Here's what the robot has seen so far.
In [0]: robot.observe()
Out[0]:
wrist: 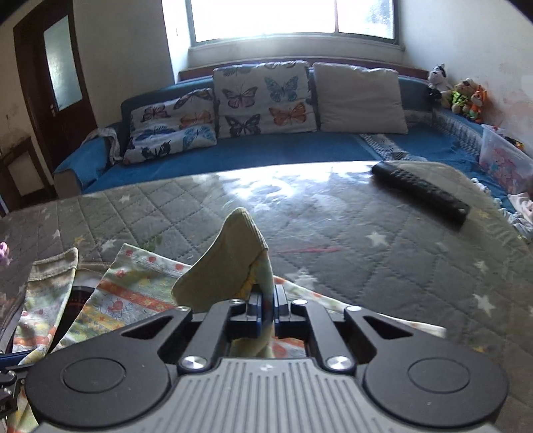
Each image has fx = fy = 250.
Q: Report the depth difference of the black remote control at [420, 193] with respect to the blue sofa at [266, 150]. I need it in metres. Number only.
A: -0.95
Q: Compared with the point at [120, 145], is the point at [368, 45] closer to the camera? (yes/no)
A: no
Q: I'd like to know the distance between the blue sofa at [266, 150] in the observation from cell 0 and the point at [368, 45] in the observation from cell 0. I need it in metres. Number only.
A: 1.77
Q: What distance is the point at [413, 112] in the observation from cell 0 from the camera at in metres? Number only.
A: 1.41
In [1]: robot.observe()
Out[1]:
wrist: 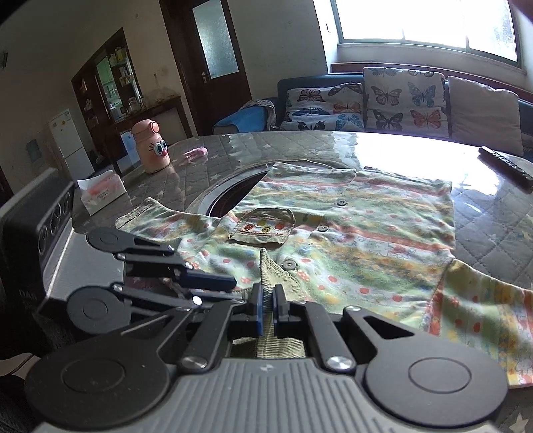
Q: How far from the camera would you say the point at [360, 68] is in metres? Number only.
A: 1.69
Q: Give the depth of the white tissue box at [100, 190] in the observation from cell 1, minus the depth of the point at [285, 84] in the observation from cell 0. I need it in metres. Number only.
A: -0.79
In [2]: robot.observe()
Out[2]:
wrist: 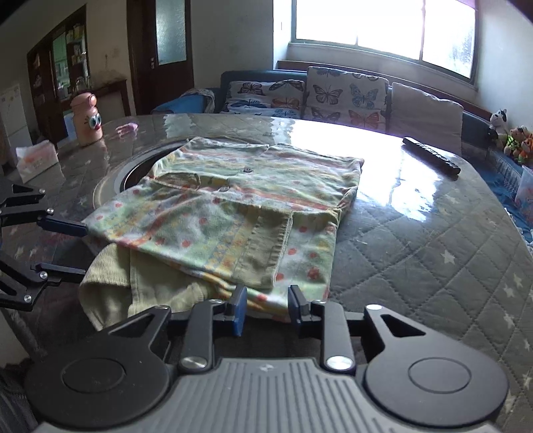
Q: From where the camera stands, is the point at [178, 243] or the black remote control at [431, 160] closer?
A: point at [178, 243]
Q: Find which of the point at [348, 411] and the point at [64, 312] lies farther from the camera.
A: point at [64, 312]
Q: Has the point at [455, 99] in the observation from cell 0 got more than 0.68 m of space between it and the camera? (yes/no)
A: yes
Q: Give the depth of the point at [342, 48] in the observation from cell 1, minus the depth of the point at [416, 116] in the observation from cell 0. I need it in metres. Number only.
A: 0.49
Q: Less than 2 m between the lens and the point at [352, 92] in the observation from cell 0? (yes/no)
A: yes
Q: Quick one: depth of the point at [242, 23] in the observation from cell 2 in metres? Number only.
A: 1.54
